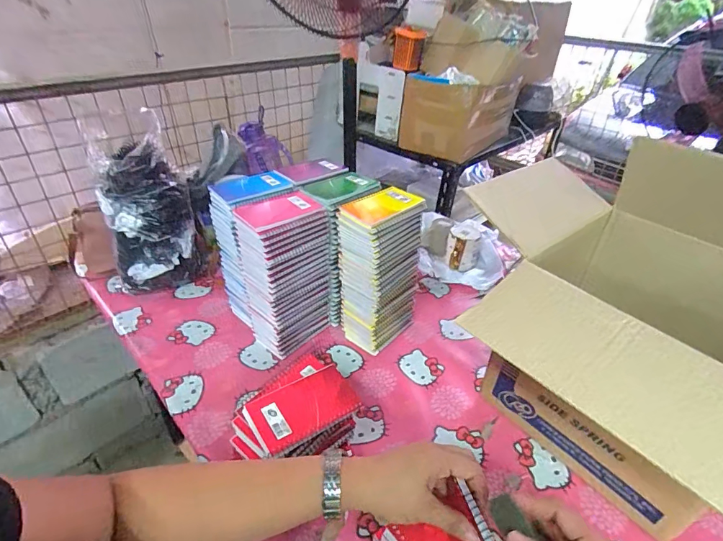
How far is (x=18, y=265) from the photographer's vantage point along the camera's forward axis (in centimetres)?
95.9

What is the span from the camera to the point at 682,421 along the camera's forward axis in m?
0.38

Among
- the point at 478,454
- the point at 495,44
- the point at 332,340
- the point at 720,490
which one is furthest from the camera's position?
the point at 495,44

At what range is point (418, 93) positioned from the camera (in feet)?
3.94

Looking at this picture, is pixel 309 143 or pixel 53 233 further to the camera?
pixel 309 143

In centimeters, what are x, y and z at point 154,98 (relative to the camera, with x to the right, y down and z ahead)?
(-53.0, -44.2, 103.3)

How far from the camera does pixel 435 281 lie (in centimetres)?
97.2

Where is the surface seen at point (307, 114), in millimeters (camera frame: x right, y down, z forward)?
(-185, -530, 1370)

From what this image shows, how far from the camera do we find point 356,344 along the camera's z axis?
80.7cm

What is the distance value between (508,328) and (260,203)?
44.2 centimetres

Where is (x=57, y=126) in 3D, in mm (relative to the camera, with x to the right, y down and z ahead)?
(-649, -307, 863)

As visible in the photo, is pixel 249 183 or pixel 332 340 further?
pixel 332 340

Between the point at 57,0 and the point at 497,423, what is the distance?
2156 millimetres

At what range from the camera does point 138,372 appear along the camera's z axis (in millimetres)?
1221

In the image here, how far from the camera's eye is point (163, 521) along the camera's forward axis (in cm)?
33.3

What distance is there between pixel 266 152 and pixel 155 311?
56.1 centimetres

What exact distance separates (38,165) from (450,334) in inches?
37.86

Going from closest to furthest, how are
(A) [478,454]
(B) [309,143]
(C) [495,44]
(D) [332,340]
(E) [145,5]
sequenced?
(A) [478,454], (D) [332,340], (C) [495,44], (B) [309,143], (E) [145,5]

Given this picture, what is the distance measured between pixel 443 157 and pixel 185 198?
0.76 meters

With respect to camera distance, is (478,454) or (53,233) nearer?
(478,454)

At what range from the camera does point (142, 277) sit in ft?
2.87

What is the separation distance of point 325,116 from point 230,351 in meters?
0.94

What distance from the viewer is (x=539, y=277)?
20.24 inches
